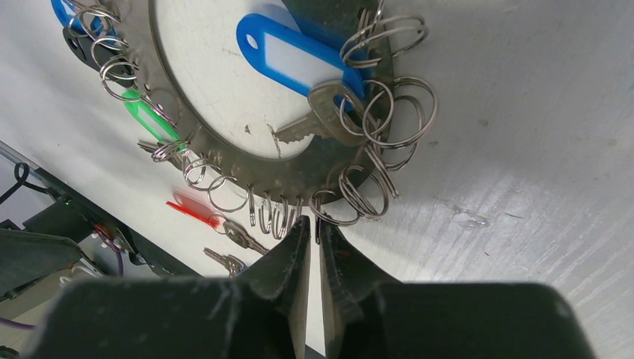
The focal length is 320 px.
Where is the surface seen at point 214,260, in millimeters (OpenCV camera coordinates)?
(-97, 73, 301)

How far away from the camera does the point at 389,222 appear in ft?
0.466

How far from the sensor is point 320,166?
0.141 m

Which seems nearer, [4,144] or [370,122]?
[370,122]

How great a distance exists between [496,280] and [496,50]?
0.303 feet

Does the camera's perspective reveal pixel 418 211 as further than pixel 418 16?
Yes

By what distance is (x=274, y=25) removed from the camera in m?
0.103

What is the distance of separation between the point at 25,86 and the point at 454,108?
362mm

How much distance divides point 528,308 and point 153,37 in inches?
6.75

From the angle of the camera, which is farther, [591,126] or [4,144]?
[4,144]

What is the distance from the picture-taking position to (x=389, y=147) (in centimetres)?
10.9

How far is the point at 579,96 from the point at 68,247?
11.76 inches

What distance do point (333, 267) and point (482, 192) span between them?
0.059 metres

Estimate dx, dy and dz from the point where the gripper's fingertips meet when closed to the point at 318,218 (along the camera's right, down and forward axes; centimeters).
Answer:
(0.2, 0.0, 1.3)

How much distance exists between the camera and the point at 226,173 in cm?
19.1

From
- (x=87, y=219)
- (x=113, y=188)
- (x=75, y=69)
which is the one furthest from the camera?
(x=87, y=219)

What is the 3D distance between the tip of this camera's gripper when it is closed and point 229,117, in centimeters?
6.4

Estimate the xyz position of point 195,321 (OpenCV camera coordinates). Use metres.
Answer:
(-0.012, 0.013, 0.031)

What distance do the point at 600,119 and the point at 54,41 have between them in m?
0.278

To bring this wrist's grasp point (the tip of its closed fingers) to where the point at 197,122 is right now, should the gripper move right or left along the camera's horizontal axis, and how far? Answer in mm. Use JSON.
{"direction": "left", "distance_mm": 62}

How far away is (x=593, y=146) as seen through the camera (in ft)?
0.273

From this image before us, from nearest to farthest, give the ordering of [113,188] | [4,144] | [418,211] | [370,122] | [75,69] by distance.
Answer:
1. [370,122]
2. [418,211]
3. [75,69]
4. [113,188]
5. [4,144]

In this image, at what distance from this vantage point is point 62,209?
432 mm

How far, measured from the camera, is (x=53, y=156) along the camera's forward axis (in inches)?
15.09

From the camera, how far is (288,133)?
0.455ft

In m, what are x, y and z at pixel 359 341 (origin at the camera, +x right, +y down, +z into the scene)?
(0.007, 0.025, 0.051)

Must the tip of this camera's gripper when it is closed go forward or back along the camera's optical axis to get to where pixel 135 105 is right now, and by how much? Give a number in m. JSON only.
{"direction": "forward", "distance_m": 0.044}
